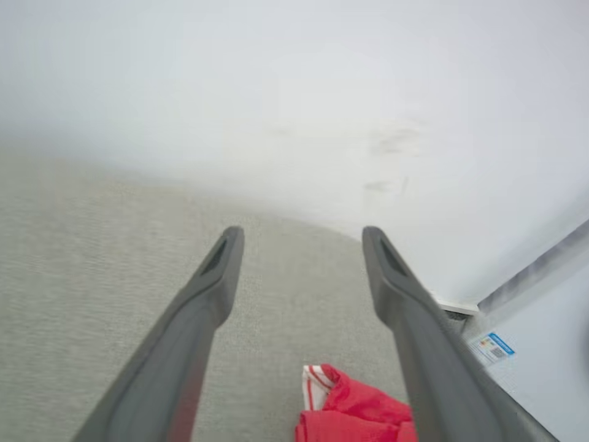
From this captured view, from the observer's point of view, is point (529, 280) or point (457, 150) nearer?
point (457, 150)

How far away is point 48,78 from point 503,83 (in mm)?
693

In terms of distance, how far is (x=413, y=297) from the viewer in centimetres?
7.6

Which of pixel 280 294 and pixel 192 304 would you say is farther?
pixel 280 294

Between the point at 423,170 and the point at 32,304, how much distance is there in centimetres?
57.2

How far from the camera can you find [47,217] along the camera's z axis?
0.959ft

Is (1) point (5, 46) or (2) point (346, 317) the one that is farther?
(1) point (5, 46)

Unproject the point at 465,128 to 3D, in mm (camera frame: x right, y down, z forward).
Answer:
(293, -158, 499)

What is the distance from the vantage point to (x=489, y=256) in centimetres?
71.7

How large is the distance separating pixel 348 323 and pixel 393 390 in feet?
0.26

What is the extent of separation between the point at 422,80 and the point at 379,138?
0.352 feet

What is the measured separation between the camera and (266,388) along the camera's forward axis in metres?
0.26

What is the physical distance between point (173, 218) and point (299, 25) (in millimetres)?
304

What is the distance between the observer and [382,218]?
630mm

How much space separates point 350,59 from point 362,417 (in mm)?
440

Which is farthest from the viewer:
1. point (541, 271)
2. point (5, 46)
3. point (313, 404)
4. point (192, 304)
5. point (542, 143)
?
point (541, 271)

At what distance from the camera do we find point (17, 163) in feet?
1.09

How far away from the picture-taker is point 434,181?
0.57 m

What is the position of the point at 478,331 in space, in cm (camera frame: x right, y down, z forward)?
(52.2, 31.3, 83.2)

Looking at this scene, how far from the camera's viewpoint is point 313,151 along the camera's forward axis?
52.5cm

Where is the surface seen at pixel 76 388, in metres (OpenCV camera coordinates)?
(-0.153, 0.118, 0.206)

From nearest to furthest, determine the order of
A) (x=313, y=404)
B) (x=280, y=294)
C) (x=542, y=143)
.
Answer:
(x=313, y=404) < (x=280, y=294) < (x=542, y=143)

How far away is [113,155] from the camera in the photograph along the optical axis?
0.52 metres
